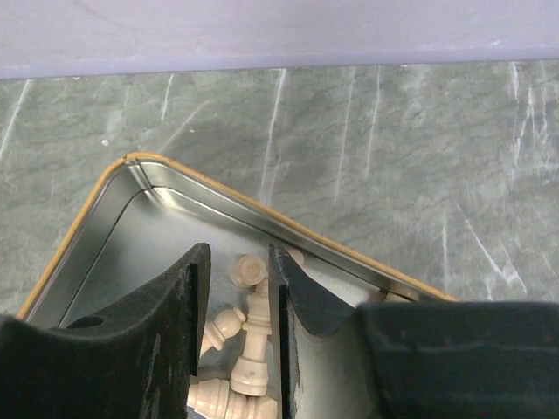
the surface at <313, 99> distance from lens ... 23.7 centimeters.
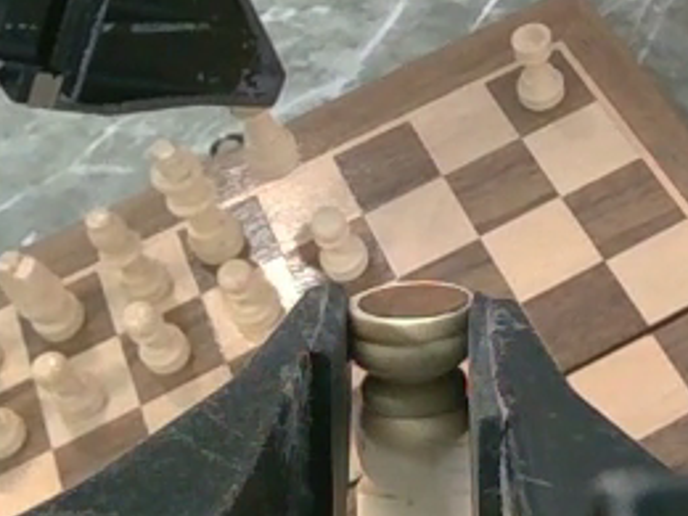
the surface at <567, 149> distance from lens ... 39.1 centimeters.
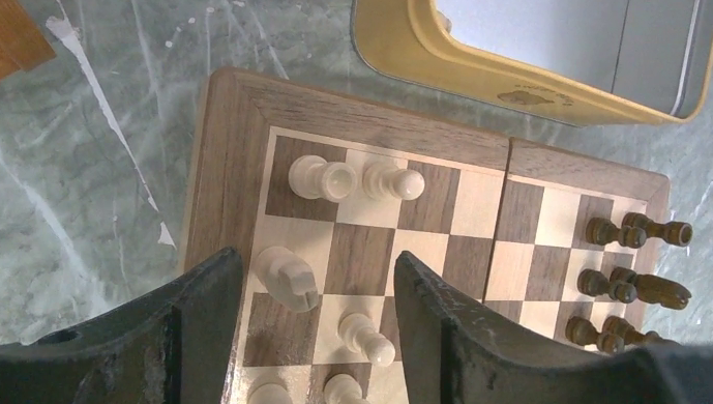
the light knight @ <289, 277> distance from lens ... 15.3 centimeters.
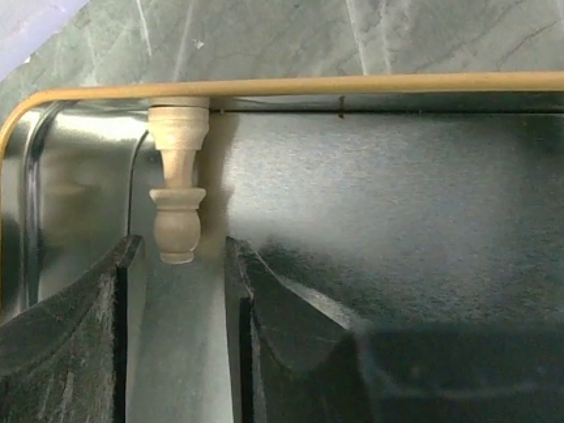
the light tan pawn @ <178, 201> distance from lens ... 14.9 centimeters.
